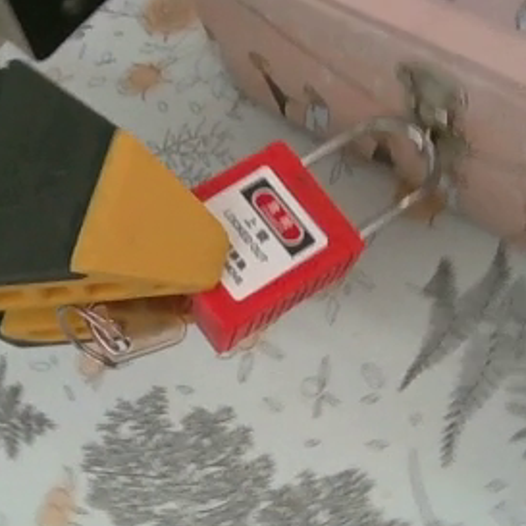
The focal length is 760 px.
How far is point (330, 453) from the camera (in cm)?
25.3
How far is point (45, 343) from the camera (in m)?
0.229
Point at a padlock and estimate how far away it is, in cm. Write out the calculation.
Location: (297, 245)
Edge pixels: (263, 151), (342, 274)
Apparent size = sqrt((342 - 263)^2 + (274 - 151)^2) = 146 px
True size ≈ 3.9 cm
Distance = focal length * true size / apparent size = 760 * 3.9 / 146 = 20.3 cm
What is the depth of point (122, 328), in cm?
20.8
